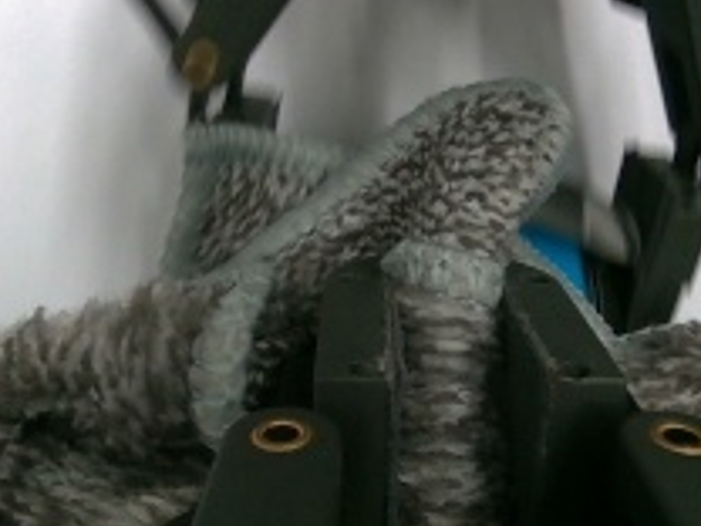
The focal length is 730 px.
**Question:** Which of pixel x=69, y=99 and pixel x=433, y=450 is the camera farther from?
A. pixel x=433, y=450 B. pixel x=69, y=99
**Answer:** B

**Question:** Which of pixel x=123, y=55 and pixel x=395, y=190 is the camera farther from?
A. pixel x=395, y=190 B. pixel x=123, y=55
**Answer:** B

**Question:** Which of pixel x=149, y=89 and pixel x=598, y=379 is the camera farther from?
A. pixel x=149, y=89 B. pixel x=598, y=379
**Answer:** A

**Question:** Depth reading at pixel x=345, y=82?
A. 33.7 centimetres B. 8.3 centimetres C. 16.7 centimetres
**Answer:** C

